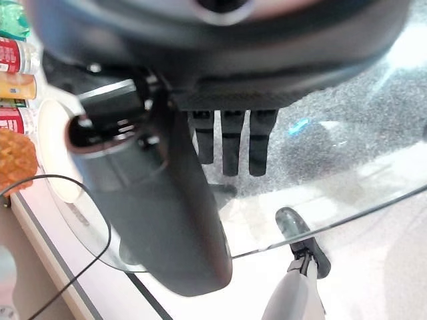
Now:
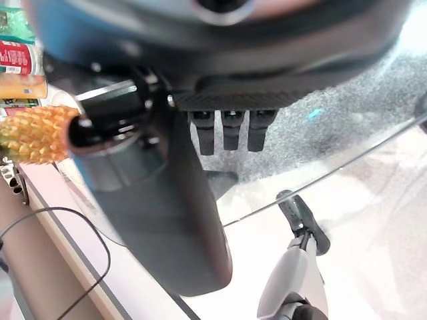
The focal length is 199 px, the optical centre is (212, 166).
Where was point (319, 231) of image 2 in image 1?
[320, 253]
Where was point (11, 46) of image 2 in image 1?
[0, 41]
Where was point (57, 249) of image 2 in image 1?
[37, 258]
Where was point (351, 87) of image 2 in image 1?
[359, 106]
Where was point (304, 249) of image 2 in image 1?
[305, 273]
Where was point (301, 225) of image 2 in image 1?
[301, 246]
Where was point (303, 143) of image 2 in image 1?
[307, 160]
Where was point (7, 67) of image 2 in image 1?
out of view
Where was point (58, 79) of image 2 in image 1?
on the gripper
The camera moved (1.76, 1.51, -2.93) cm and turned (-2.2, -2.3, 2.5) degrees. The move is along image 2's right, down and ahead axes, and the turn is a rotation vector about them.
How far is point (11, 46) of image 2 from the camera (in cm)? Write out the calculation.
Same point in image 1: (0, 41)
Lens distortion: too large to triangulate
Depth: about 36.4 cm
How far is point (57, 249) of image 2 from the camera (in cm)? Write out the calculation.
Same point in image 1: (37, 258)
Lens distortion: small
Without the rotation = (37, 258) rotated by (2.2, 2.3, -2.5) degrees = (57, 253)
Disparity in y = 253 - 249 = 4 px, too small to triangulate
Depth: about 124.5 cm
